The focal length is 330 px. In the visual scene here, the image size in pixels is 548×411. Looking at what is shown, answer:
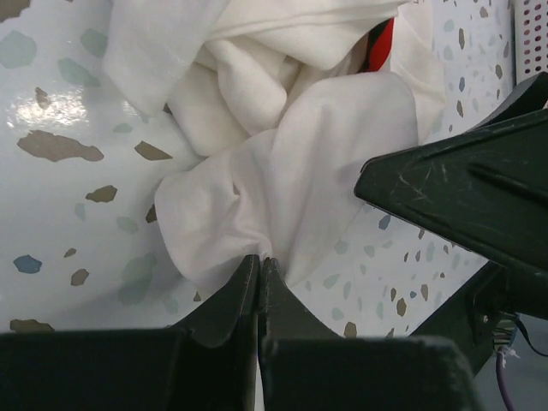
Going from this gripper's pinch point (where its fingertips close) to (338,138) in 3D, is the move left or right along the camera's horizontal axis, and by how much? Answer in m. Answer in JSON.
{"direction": "right", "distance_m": 0.033}

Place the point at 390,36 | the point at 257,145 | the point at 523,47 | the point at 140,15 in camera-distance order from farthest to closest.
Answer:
the point at 523,47
the point at 390,36
the point at 257,145
the point at 140,15

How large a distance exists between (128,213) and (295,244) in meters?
0.085

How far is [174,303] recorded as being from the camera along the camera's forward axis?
18.1 cm

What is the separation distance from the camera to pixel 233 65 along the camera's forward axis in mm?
144

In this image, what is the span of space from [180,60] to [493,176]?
0.109 m

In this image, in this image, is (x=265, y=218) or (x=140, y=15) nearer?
(x=140, y=15)

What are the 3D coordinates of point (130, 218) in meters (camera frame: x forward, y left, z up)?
(0.164, 0.074, -0.005)

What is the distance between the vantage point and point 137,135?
16.3cm

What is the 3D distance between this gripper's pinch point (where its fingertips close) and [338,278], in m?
0.126

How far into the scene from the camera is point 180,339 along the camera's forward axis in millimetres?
36

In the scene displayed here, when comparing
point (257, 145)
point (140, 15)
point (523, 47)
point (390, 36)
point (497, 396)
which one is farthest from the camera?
point (497, 396)

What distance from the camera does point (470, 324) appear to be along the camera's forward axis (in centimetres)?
39.3

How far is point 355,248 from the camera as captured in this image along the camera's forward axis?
0.268 metres

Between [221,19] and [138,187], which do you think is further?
[138,187]

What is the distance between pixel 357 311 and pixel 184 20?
241 millimetres

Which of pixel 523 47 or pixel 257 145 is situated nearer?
pixel 257 145

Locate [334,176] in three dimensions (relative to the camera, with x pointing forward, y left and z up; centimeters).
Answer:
(14.2, -2.3, 1.3)

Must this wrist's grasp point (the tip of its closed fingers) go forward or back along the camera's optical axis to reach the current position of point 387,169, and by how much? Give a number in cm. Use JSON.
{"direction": "back", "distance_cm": 3.6}

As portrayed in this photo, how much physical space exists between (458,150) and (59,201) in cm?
16.1

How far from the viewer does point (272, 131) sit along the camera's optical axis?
5.67 inches

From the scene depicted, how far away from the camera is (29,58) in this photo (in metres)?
0.136

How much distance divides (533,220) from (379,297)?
204 mm

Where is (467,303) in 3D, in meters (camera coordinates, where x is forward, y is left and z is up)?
(0.386, -0.219, -0.111)

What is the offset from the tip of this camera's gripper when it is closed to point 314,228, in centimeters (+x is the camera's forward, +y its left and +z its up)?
(-0.4, -2.3, 1.6)

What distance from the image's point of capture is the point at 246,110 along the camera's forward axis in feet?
0.512

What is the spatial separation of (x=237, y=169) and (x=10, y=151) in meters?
0.092
